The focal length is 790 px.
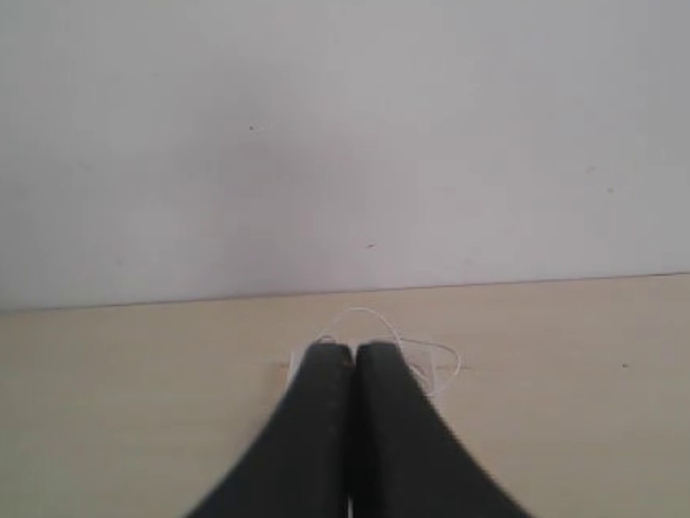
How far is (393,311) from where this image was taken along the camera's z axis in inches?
27.22

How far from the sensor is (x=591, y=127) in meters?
0.641

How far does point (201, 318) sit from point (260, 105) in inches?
8.02

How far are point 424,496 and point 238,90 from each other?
2.080 feet

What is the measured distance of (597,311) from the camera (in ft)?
2.116

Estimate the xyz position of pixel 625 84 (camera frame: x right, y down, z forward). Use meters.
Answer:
(0.224, -0.139, 0.622)

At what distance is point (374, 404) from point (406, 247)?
623 millimetres

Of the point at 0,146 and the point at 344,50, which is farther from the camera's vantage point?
the point at 0,146

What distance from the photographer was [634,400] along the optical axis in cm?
53.1

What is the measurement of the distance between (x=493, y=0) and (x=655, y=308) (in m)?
0.276

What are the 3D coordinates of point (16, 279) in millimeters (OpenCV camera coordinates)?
(-329, 20, 806)

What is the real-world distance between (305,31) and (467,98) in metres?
0.147

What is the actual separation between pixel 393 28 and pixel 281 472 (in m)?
0.592

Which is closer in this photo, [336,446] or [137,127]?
[336,446]

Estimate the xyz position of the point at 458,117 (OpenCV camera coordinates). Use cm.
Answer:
(9.5, -11.9, 65.7)

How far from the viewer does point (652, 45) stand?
60.5 centimetres

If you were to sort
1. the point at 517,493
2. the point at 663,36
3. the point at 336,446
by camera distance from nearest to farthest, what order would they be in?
the point at 336,446 < the point at 517,493 < the point at 663,36

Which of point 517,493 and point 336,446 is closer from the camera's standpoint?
point 336,446

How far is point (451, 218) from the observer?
69.8 cm

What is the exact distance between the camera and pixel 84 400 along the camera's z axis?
2.076 feet

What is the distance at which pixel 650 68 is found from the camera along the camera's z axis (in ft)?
2.010

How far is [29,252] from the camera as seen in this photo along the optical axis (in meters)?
0.790

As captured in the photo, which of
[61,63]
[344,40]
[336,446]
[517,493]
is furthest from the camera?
[61,63]
